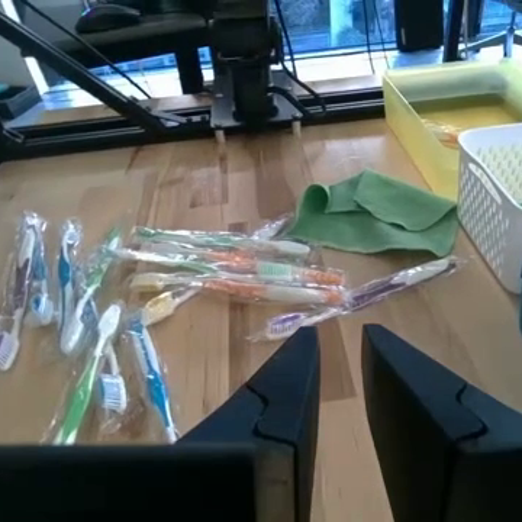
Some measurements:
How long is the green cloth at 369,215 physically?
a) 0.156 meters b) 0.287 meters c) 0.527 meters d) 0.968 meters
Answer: a)
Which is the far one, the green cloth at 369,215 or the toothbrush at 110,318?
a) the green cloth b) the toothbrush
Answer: a)
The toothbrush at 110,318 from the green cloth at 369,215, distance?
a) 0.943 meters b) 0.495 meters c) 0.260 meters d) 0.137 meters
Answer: c)
